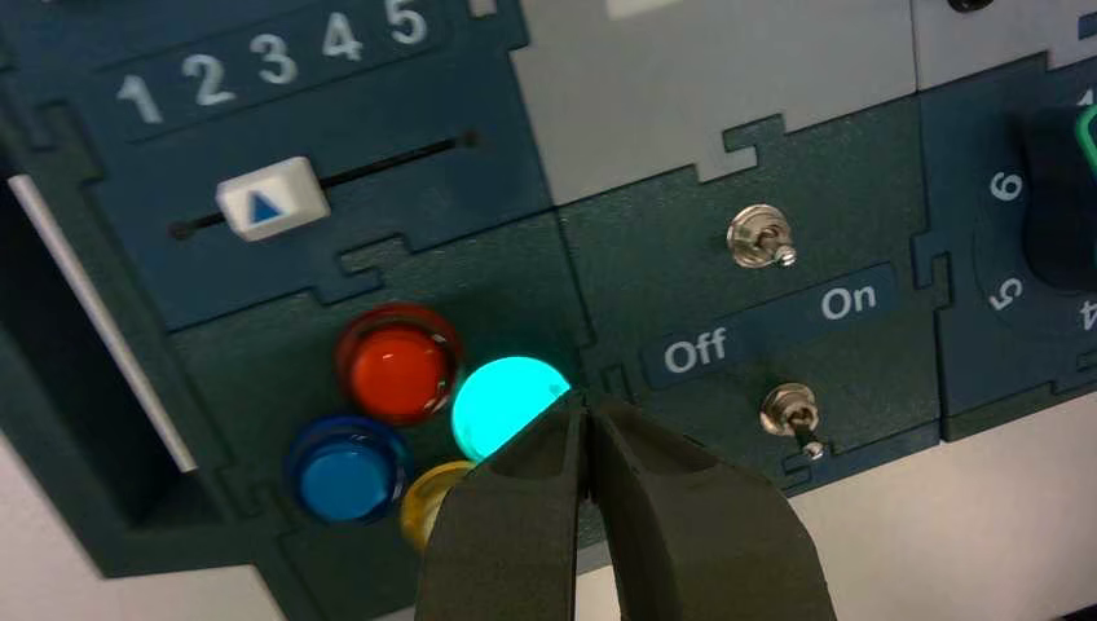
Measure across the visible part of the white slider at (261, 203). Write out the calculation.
Real size ≈ 2.0 cm
Edges: (224, 217), (318, 184)
Size in the image = √((318 − 224)² + (217 − 184)²) = 100 px
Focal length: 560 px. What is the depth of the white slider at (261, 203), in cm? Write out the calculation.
Depth = focal length × real size / size in the image = 560 × 2.0 / 100 = 11.2 cm
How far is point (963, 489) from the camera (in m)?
0.298
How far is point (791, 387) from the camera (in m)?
0.162
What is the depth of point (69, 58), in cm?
11.5
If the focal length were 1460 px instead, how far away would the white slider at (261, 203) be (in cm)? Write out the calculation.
Depth = focal length × real size / size in the image = 1460 × 2.0 / 100 = 29.2 cm
